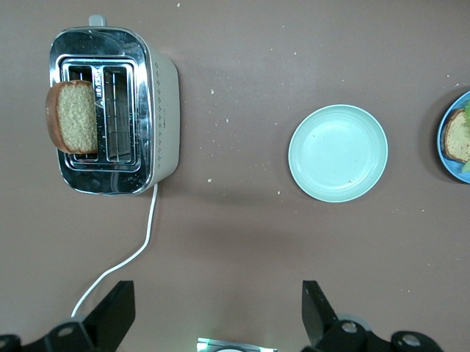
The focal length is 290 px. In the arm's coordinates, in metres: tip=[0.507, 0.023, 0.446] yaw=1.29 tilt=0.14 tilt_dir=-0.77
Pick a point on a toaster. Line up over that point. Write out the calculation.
Toaster: pixel (161, 95)
Spot straight below the gripper: (246, 163)
Gap right in the picture ≈ -0.131 m
Gap up in the picture ≈ 0.133 m
Picture right, in the arm's axes = (cos(yaw), sin(yaw)) = (cos(1.29), sin(1.29)) = (0.277, 0.961)
Picture up, in the arm's axes = (-sin(yaw), cos(yaw)) = (-0.961, 0.277)
Move = gap right * picture right + gap up * picture up = -0.131 * (0.277, 0.961) + 0.133 * (-0.961, 0.277) = (-0.164, -0.089) m
New position = tip + move = (0.507, 0.023) + (-0.164, -0.089) = (0.343, -0.066) m
Length of the move = sqrt((-0.164)^2 + (-0.089)^2) = 0.187 m
Already lined up (within 0.02 m)? 0.187 >= 0.02, so no
